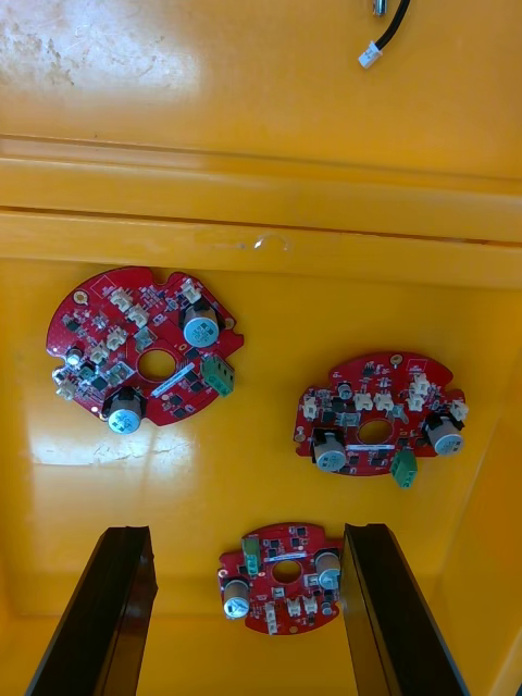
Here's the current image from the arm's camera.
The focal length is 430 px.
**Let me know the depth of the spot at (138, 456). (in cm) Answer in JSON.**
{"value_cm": 24.7}

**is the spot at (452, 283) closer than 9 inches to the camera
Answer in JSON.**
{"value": true}

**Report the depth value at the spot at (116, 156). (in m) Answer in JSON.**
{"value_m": 0.166}

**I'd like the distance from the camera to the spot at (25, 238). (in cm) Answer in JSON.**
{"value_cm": 13.4}

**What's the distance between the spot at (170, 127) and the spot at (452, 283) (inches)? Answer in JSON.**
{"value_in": 5.2}

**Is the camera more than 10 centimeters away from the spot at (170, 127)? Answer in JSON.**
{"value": true}

